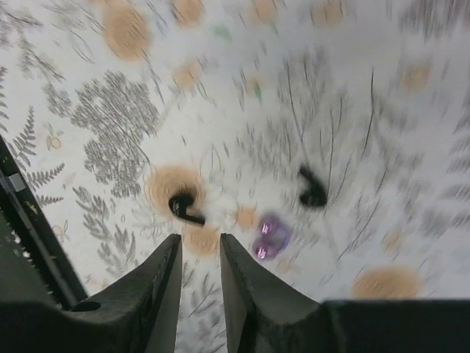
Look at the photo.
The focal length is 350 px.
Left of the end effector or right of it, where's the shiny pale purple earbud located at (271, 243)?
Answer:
Right
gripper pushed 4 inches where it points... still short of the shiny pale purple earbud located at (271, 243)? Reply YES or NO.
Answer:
NO
